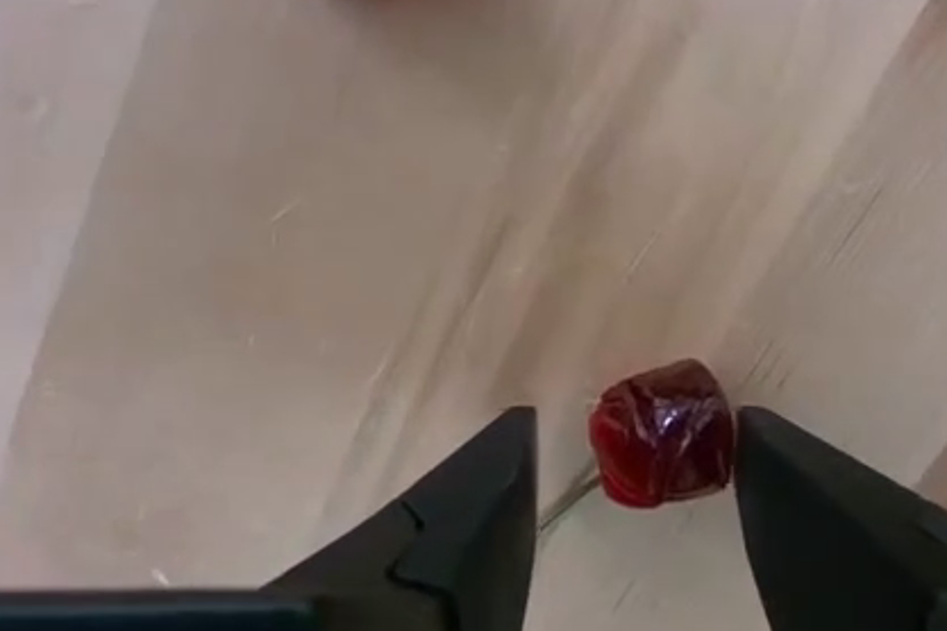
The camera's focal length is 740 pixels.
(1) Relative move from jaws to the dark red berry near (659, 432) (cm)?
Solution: 0.1 centimeters to the right, then 0.5 centimeters up, then 0.4 centimeters back
